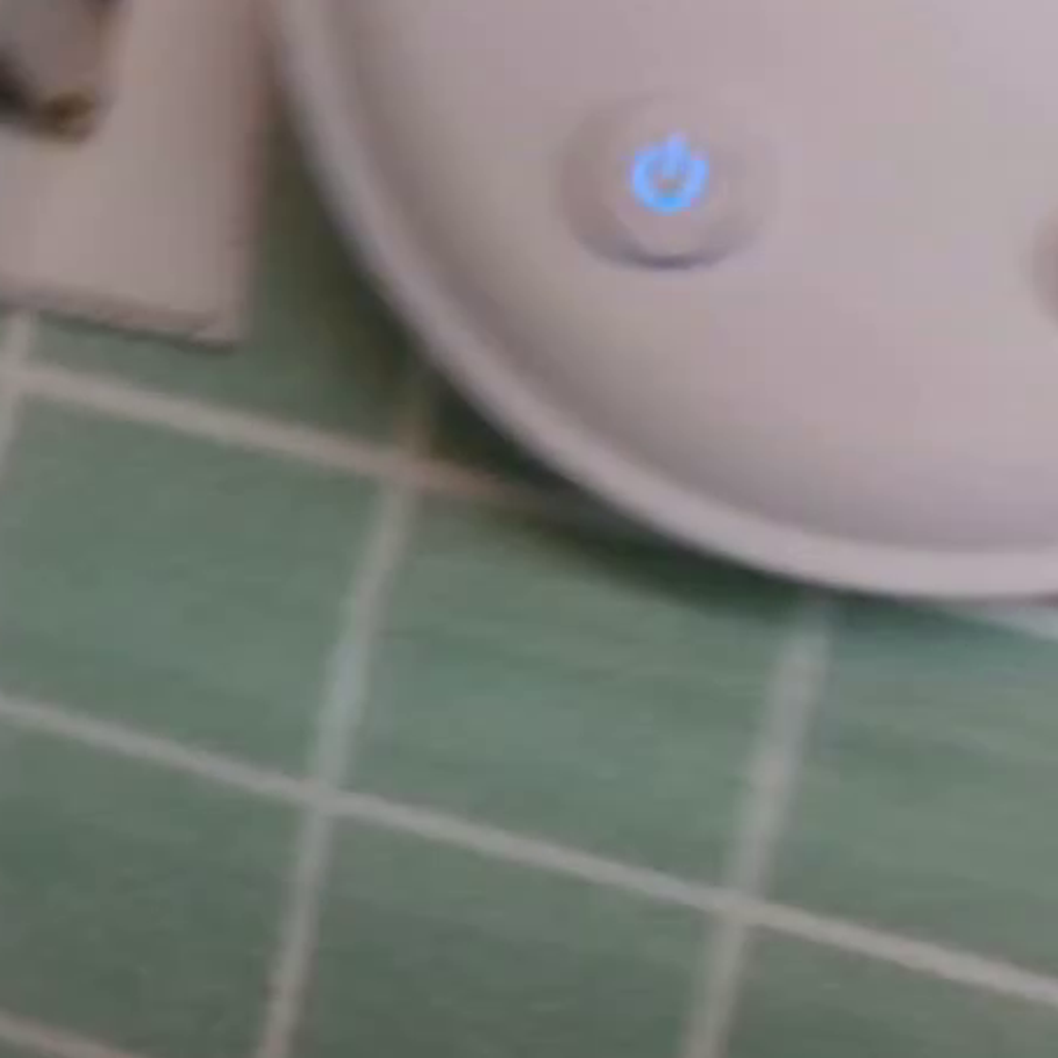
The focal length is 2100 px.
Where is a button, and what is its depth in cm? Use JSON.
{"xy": [666, 159], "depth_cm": 19.3}
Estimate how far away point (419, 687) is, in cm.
23.4
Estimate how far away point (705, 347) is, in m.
0.20
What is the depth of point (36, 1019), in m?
0.25
